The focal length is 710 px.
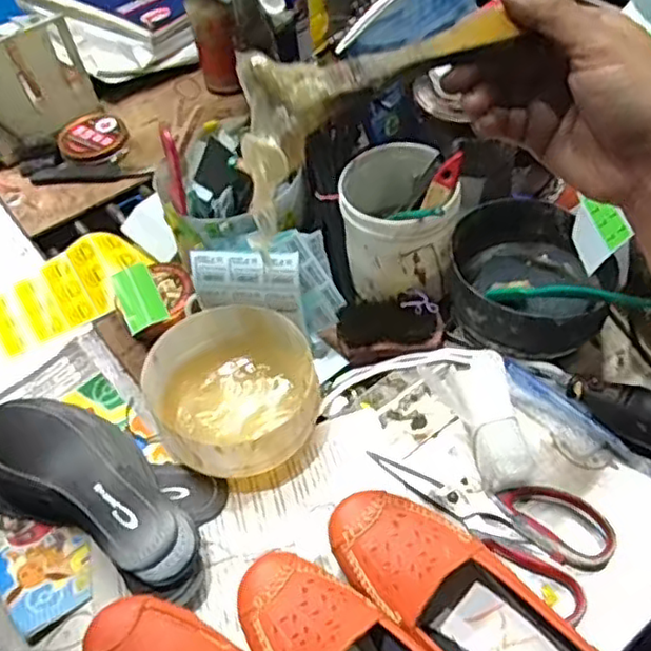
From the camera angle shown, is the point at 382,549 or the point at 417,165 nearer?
the point at 382,549

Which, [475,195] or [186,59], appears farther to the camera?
[186,59]

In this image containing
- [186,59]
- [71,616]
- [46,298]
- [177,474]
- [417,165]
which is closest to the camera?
[71,616]

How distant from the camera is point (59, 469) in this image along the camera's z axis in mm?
606

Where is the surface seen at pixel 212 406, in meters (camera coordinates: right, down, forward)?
(-0.108, 0.077, 0.678)

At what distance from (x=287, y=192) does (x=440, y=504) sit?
0.330 m

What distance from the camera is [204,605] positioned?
0.566 m

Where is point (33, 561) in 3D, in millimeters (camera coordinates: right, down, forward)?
(-248, 201, 604)

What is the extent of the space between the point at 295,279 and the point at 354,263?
125mm

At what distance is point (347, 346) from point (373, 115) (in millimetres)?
230

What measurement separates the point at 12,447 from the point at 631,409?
54.4 cm

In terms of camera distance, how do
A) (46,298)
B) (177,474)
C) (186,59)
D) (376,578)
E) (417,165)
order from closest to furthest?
(376,578)
(177,474)
(417,165)
(46,298)
(186,59)

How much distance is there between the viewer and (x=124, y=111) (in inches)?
41.42

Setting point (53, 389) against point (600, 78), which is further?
point (53, 389)

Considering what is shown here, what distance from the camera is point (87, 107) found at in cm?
98.7

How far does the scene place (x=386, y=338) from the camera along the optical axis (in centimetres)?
69.6

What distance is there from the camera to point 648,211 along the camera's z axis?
0.314 metres

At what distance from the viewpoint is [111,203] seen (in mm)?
926

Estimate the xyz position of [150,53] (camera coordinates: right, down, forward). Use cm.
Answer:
(-24.9, -38.7, 102.2)

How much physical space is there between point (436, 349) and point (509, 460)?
0.503 ft

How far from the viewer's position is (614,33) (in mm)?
297

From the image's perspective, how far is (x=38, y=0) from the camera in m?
1.083

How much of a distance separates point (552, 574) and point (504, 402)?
14.6cm
